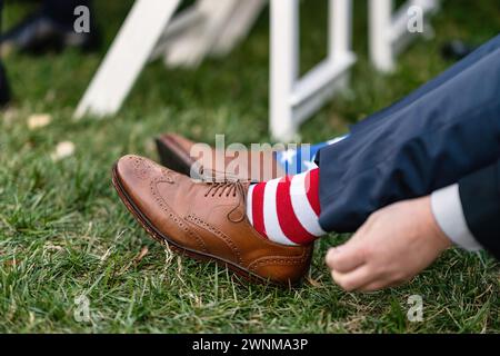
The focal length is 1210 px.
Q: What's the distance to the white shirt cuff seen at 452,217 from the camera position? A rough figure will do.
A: approximately 55 in
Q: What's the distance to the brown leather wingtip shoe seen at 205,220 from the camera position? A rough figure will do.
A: approximately 65 in
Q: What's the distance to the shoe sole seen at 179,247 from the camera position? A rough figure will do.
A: approximately 67 in
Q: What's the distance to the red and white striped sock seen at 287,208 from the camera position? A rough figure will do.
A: approximately 63 in
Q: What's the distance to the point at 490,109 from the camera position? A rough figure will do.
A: approximately 56 in
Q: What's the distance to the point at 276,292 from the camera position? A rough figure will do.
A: approximately 66 in
